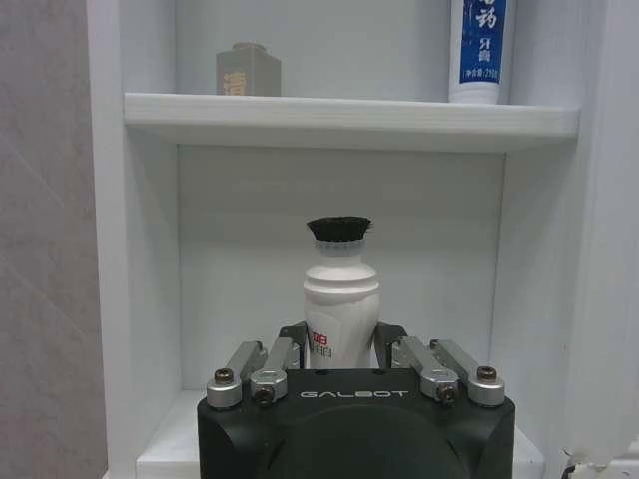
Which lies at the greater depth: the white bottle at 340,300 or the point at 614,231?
The point at 614,231 is the farther one.
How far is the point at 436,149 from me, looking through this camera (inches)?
12 inches.
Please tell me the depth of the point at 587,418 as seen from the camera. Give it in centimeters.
I'd estimate 23 centimeters.
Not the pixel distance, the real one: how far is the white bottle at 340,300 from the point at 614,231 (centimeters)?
I'd say 16 centimeters.
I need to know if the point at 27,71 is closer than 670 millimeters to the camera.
yes
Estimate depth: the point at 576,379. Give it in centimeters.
Estimated at 23 centimeters.
